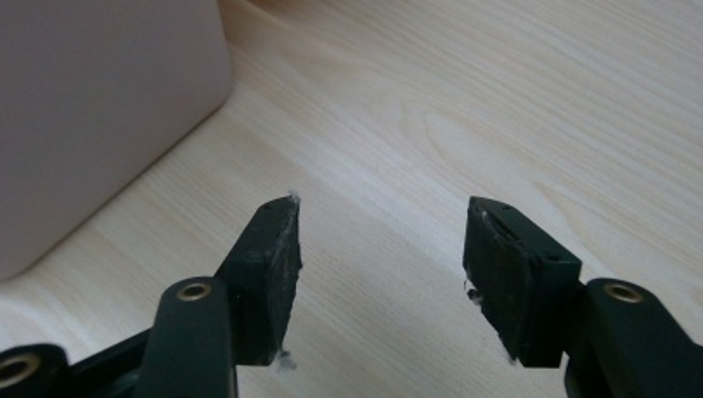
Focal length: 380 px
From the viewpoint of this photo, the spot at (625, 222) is nineteen centimetres away.
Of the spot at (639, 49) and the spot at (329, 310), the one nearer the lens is the spot at (329, 310).
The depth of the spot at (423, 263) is seventeen centimetres.
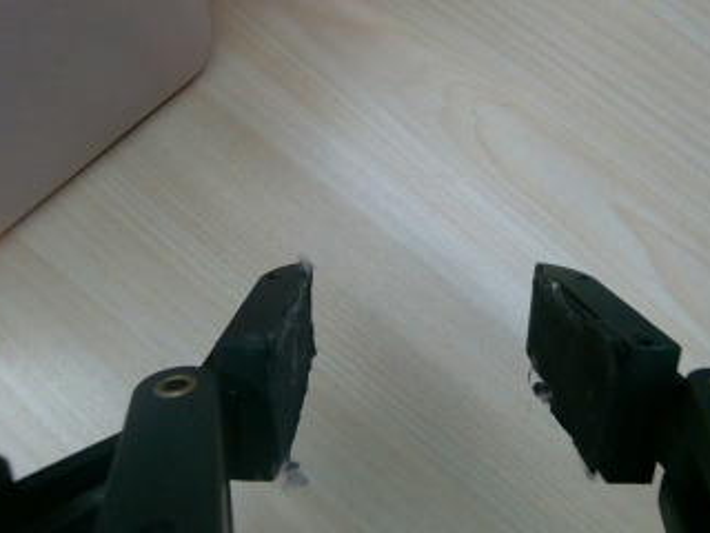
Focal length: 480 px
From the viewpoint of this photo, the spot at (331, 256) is seventeen centimetres away.
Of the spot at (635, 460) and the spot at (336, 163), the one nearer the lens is the spot at (635, 460).
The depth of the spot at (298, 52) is nineteen centimetres.
